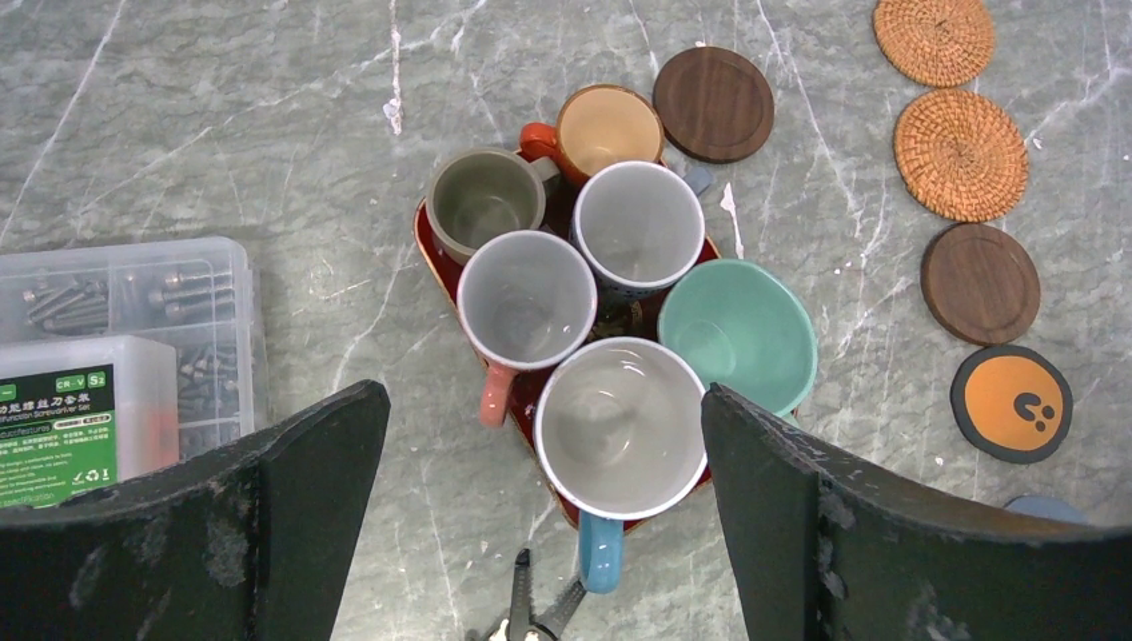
What's the depth to the black orange-faced coaster in centimetres?
40.0 centimetres
I'd like to know the width of the black orange-faced coaster. I need it in centimetres.
9.0 centimetres
